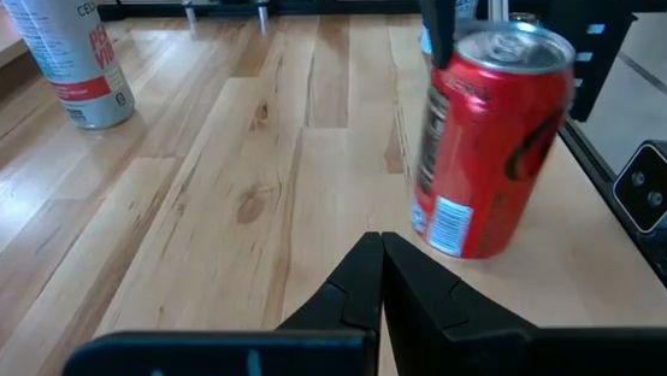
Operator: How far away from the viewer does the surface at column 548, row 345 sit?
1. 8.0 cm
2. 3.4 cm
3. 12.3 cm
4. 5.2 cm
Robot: 2
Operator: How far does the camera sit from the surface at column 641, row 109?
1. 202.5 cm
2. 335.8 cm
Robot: 1
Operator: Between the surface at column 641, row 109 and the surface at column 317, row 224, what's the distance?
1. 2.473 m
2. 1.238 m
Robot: 1
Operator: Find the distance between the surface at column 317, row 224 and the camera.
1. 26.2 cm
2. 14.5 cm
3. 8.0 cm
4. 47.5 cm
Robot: 1
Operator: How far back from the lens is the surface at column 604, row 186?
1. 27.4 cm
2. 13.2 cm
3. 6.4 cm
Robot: 1
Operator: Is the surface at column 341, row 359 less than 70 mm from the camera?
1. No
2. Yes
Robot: 2
